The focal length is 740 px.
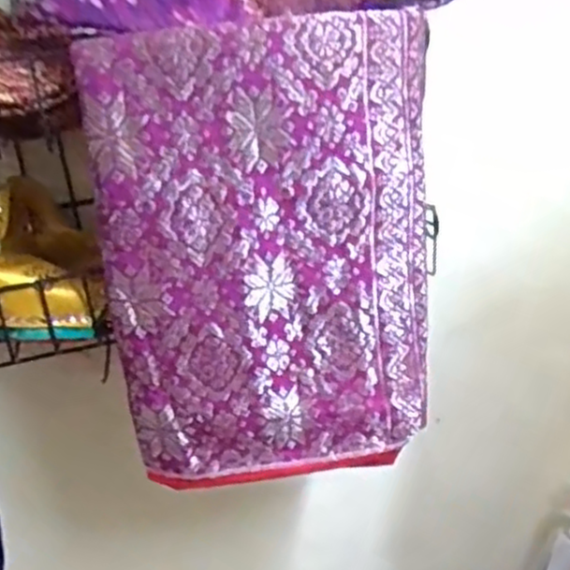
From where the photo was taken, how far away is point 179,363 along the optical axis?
47.2cm

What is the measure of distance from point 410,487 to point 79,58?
528 mm

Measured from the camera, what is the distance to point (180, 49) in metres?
0.418

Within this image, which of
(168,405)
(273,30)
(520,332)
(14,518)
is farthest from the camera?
(520,332)

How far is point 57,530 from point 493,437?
1.421 feet

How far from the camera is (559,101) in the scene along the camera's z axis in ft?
2.114

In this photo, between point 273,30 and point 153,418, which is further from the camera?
point 153,418

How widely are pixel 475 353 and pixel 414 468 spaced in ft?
0.437

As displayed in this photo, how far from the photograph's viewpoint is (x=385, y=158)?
1.541 ft

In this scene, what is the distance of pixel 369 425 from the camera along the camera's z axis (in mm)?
506

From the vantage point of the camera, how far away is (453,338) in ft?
2.281

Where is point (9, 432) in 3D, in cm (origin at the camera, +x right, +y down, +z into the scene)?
(-20.9, 11.3, 57.1)

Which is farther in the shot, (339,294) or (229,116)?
(339,294)

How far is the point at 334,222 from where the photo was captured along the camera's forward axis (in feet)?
1.554

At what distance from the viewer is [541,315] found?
0.715 meters

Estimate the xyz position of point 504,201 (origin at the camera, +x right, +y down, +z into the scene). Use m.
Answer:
(0.199, -0.075, 0.665)

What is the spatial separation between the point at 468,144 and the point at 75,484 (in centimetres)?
44.6

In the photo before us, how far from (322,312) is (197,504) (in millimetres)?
322

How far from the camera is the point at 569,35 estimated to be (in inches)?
24.48

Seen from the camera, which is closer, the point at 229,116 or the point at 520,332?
the point at 229,116

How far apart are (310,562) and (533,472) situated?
26.2cm

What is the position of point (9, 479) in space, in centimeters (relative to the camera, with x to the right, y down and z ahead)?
(-21.8, 15.4, 59.1)

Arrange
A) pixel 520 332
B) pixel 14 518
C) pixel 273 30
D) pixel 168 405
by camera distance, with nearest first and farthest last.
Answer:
pixel 273 30 → pixel 168 405 → pixel 14 518 → pixel 520 332
